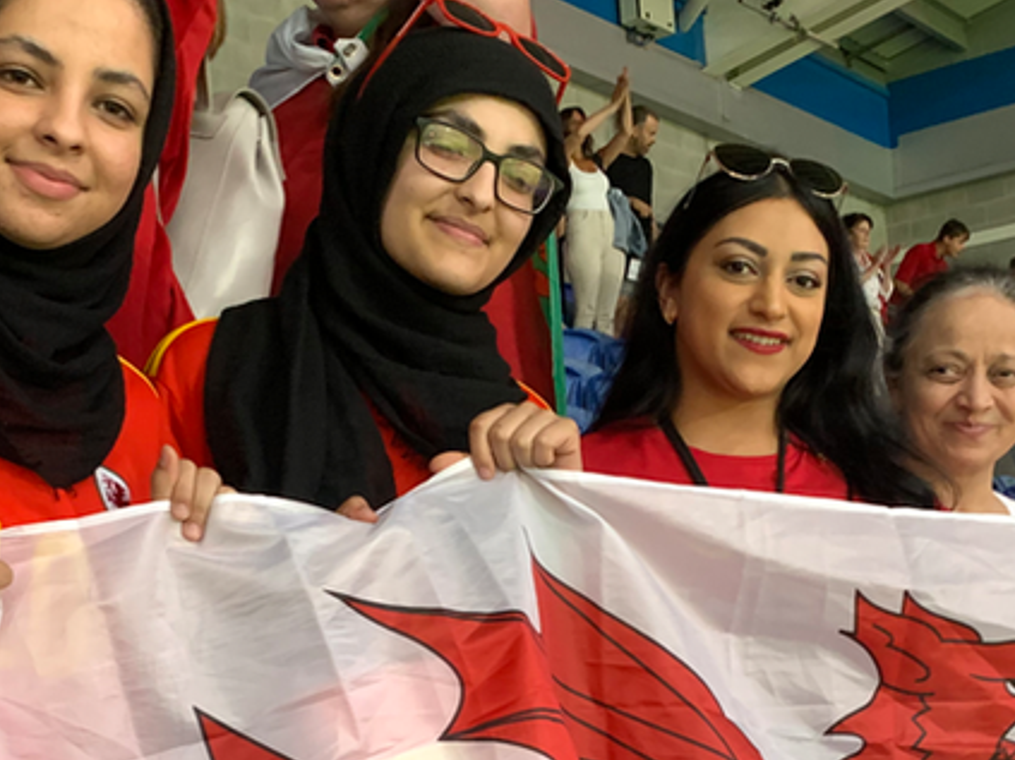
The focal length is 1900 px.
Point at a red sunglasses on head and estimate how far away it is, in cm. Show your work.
Pixel: (478, 27)
Opposite edges: (401, 25), (569, 65)
Size in pixels = √((569 − 401)² + (65 − 25)²) = 173 px
Actual size ≈ 15.8 cm
Distance = focal length × actual size ÷ size in pixels = 1900 × 15.8 ÷ 173 = 173.5 cm
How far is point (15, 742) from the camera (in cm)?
130.8
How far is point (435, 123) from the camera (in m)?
1.64
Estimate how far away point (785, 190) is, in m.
2.03
